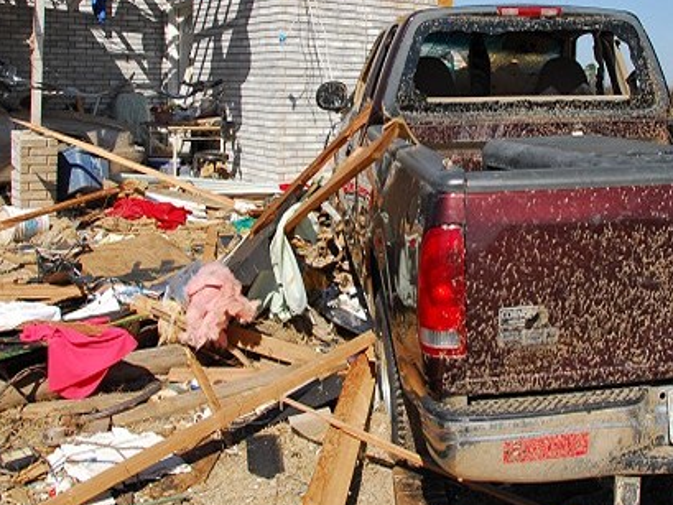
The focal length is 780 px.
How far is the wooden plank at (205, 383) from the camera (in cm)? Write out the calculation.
Endpoints: (185, 347), (218, 410)
Physical span ≈ 38.9 cm
Span in pixels = sqrt((218 - 185)^2 + (410 - 347)^2) = 71 px
Distance from the camera = focal length * physical span / span in pixels = 780 * 38.9 / 71 = 427.4 cm
